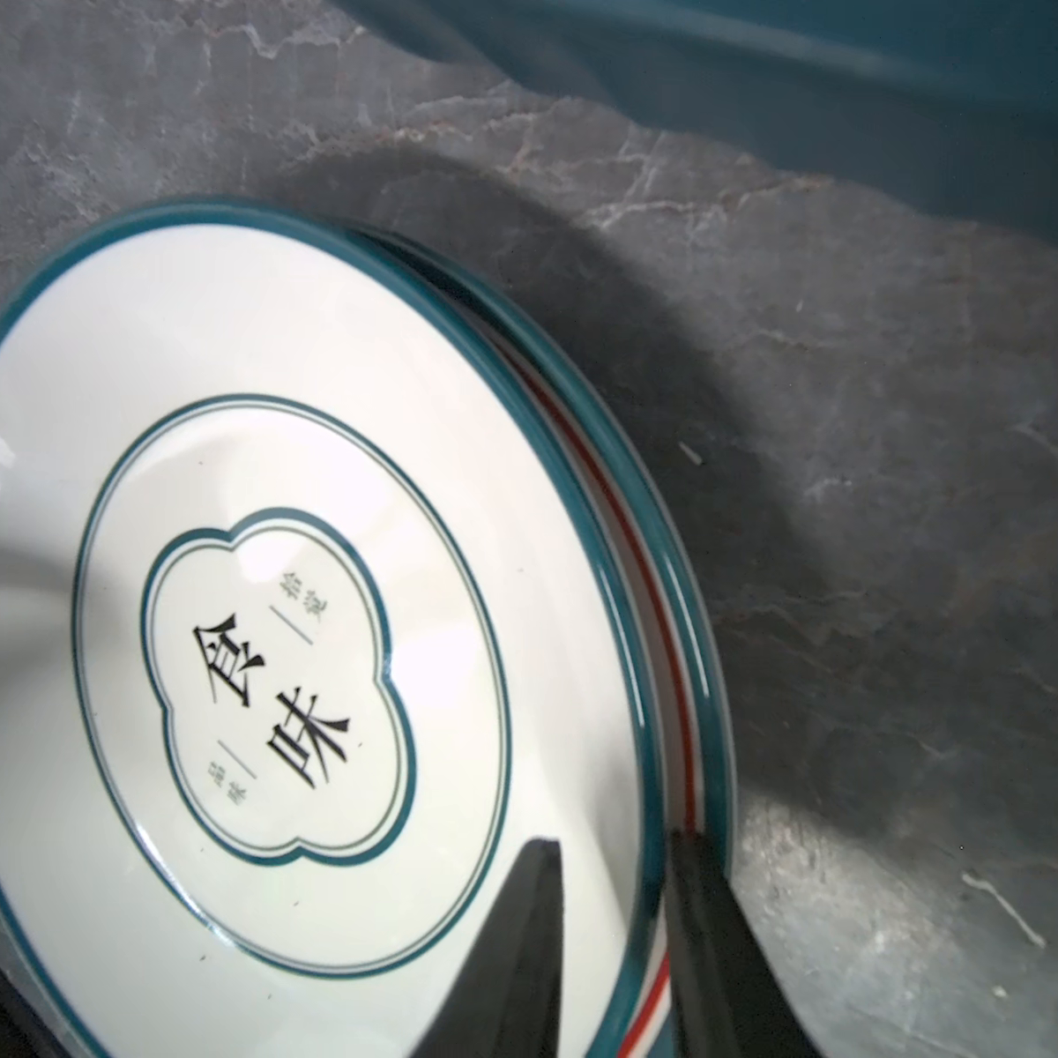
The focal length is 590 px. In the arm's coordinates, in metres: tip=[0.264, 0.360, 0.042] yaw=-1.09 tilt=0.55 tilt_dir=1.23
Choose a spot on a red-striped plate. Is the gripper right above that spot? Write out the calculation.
Red-striped plate: pixel (686, 732)
Where the gripper would land: (614, 841)
Gap right in the image: about 0.013 m
Gap up in the image: about 0.020 m
Image right, in the arm's axes = (cos(yaw), sin(yaw)) = (cos(-1.09), sin(-1.09)) = (0.462, -0.887)
Image up, in the arm's axes = (-sin(yaw), cos(yaw)) = (0.887, 0.462)
Move = gap right * image right + gap up * image up = 0.013 * (0.462, -0.887) + 0.020 * (0.887, 0.462) = (0.024, -0.002) m
Goal = tip + move = (0.264, 0.360) + (0.024, -0.002) = (0.288, 0.358) m
Length of the move = sqrt(0.024^2 + (-0.002)^2) = 0.024 m
Lined up (within 0.02 m)? 0.024 >= 0.02, so no
